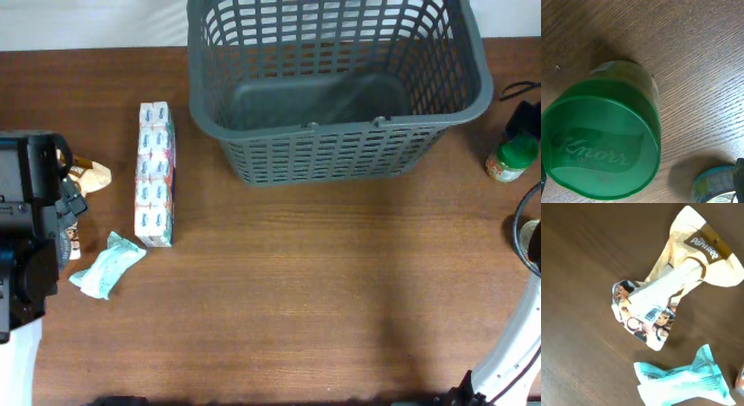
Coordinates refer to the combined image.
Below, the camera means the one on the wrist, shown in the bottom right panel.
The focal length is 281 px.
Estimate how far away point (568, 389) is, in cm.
42.8
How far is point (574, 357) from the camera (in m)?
0.446
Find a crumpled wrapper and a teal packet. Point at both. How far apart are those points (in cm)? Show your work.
Crumpled wrapper: at (675, 286), depth: about 43.3 cm
Teal packet: at (684, 385), depth: about 36.5 cm
Gap in the image plane: about 12.6 cm
Depth gap = 43.3 - 36.5 = 6.8 cm
Straight-line distance = sqrt(gap in the image plane^2 + depth gap^2) = sqrt(12.6^2 + 6.8^2) = 14.3 cm
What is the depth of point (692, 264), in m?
0.428
